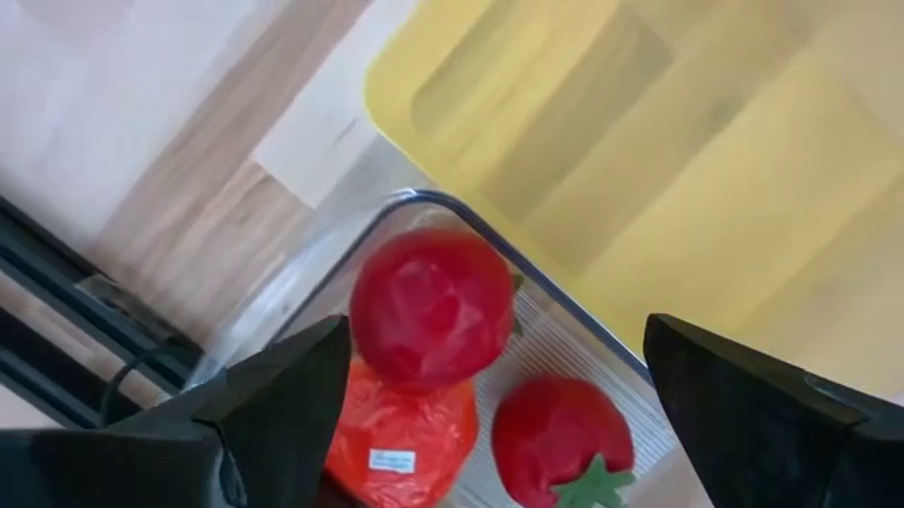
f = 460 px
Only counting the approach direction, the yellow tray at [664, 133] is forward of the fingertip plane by 146 mm.
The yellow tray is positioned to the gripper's right.
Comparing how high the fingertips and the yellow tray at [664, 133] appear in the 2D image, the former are lower.
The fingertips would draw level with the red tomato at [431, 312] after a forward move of 54 mm.
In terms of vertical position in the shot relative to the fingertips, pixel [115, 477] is further down.
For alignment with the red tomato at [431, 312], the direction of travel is left.
